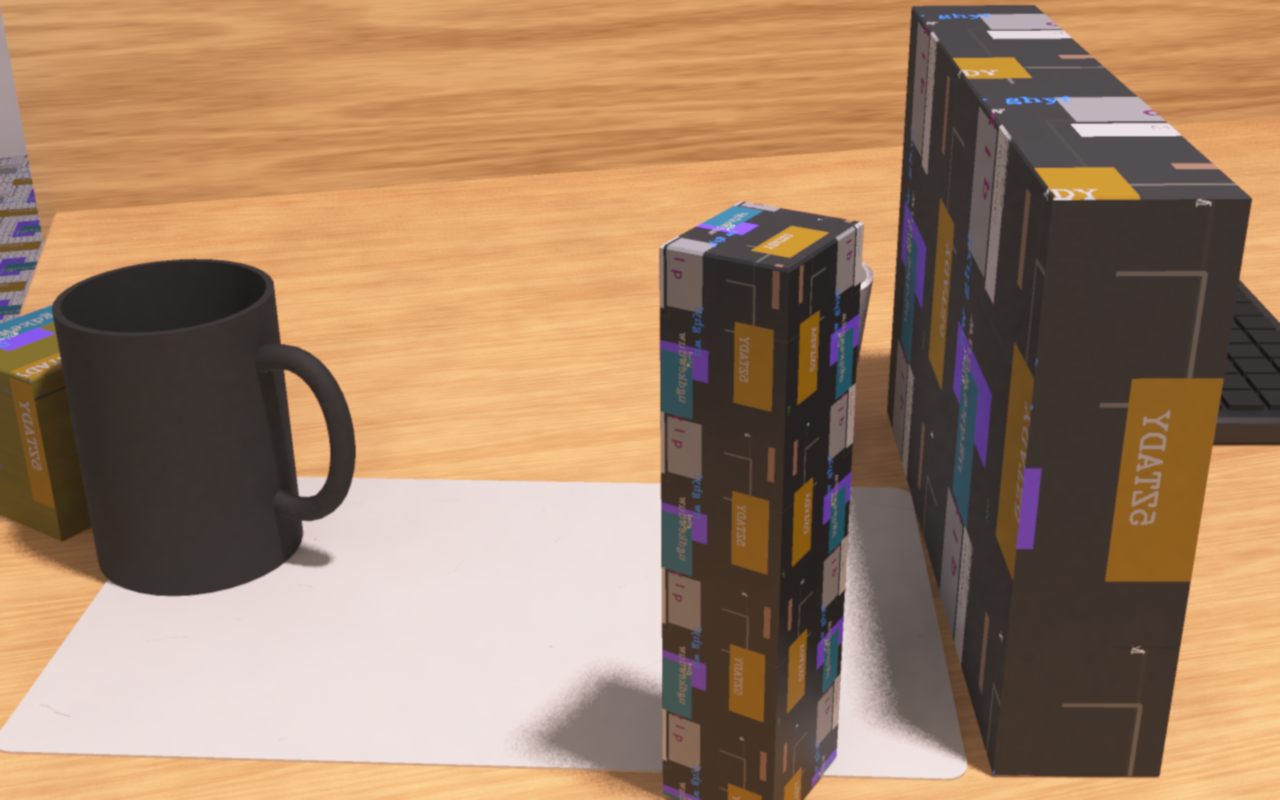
[INFO] nearer item, the mug @ <191, 424> vs the box @ <755, 497>: The box
[INFO] range to the spot at pixel <272, 537>: 24.4 in
[INFO] estimated 3D distance, the mug @ <191, 424> to the spot at pixel <246, 547>: 2.3 in
[INFO] the spot at pixel <1141, 618> distance from lens: 18.8 in
[INFO] range offset the spot at pixel <16, 309> behind the spot at pixel <246, 547>: 78.1 in
[INFO] distance from camera to the spot at pixel <120, 743>: 20.6 in
